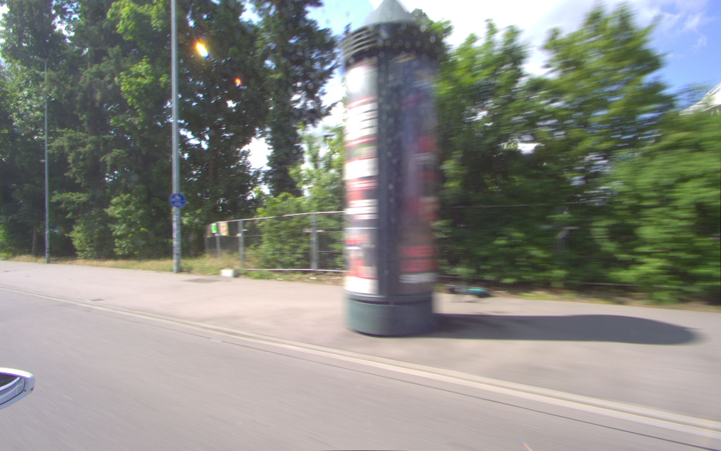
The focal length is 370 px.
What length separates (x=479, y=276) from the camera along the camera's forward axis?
925 cm

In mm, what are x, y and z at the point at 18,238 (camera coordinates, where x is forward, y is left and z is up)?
(28570, 26501, -488)

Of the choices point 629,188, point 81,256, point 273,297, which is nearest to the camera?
point 629,188

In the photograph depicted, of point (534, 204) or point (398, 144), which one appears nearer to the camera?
point (398, 144)

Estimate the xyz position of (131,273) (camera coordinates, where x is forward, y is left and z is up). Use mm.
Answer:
(15298, 9513, -1613)

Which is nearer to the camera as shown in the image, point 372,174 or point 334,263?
point 372,174

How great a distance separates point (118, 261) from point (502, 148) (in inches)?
761

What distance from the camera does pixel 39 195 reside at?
27.4 meters

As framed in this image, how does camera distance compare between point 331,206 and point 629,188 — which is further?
point 331,206

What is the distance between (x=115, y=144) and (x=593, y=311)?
79.4 ft

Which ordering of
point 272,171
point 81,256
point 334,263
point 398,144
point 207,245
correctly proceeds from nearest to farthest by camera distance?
1. point 398,144
2. point 334,263
3. point 272,171
4. point 207,245
5. point 81,256

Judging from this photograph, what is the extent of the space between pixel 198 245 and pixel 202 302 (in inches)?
516

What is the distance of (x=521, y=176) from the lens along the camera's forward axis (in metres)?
8.65

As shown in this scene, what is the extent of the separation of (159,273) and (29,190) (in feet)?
66.9

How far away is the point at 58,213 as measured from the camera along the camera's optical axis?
1031 inches

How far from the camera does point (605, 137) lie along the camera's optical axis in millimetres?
8517

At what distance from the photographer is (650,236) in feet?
23.7

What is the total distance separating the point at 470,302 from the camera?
315 inches

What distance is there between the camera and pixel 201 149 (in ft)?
66.7

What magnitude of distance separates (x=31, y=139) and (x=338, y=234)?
1065 inches

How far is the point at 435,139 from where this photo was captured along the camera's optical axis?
18.9 feet

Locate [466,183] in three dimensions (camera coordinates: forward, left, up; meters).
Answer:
(10.59, -3.04, 1.33)

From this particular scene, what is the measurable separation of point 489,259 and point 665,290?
3535 mm
